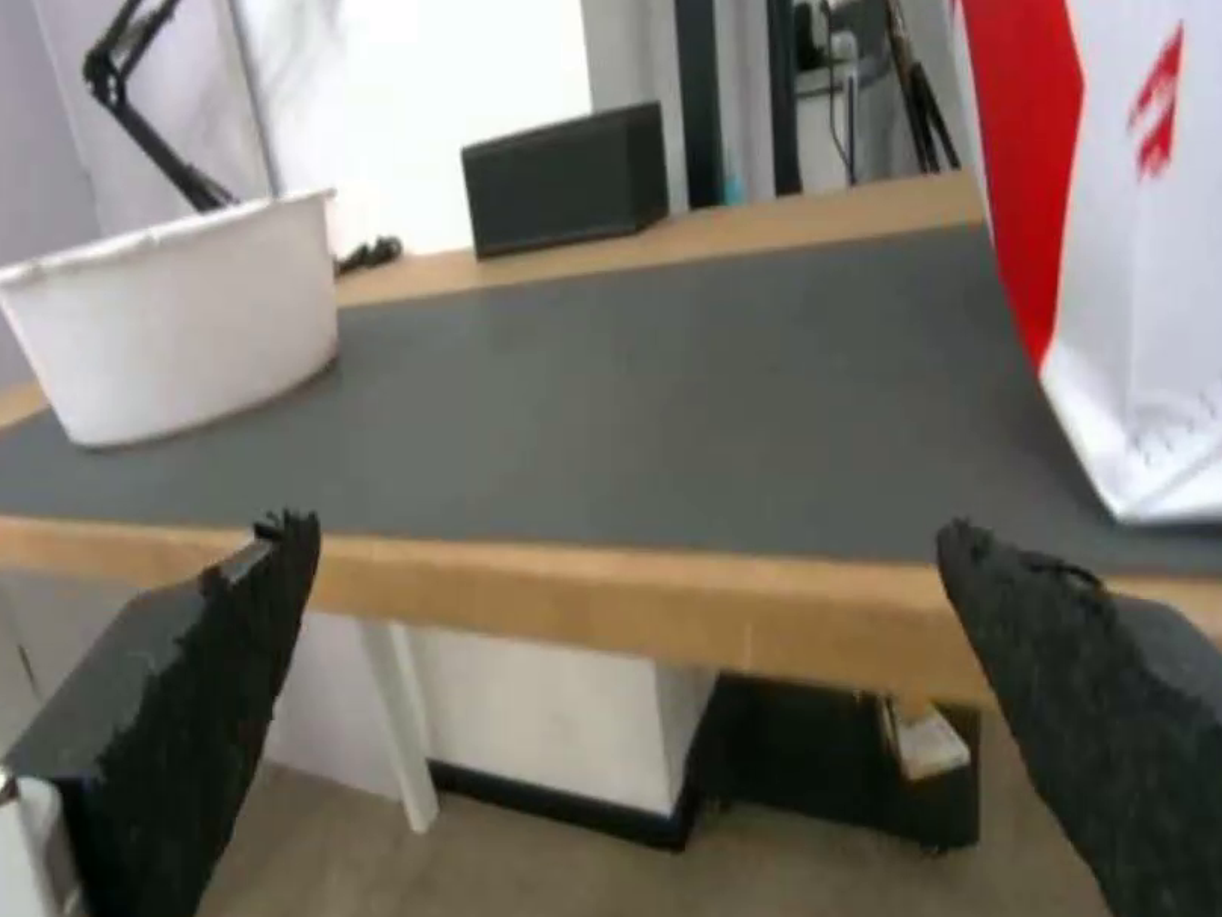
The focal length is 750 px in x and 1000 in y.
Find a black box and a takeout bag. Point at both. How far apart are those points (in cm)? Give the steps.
Black box: at (570, 180), depth ≈ 79.8 cm
Takeout bag: at (1124, 112), depth ≈ 18.4 cm
Difference in the image plane ≈ 25.3 cm
Depth difference = 79.8 - 18.4 = 61.4 cm
Total distance = √(difference in the image plane² + depth difference²) = √(25.3² + 61.4²) = 66.4 cm
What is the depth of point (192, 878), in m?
0.086
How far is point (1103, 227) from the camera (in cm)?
19.6
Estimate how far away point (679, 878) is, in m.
1.196
